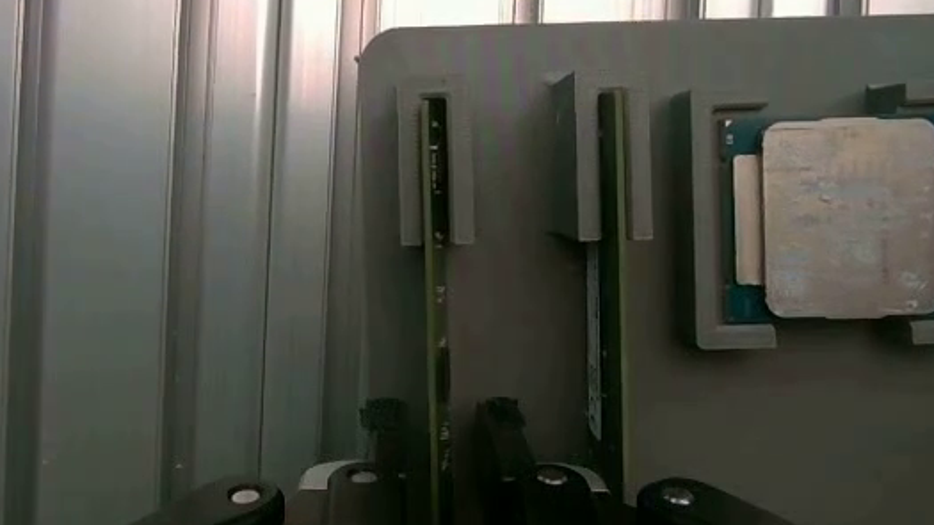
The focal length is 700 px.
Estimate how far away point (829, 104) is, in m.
0.16
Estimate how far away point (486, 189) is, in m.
0.17
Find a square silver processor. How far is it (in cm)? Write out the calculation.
Position in the image: (851, 185)
Edge pixels: (849, 119), (855, 316)
Size in pixels = √((855 − 849)² + (316 − 119)²) = 197 px
True size ≈ 4.3 cm
Distance = focal length × true size ÷ size in pixels = 700 × 4.3 ÷ 197 = 15.3 cm
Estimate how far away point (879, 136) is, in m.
0.15
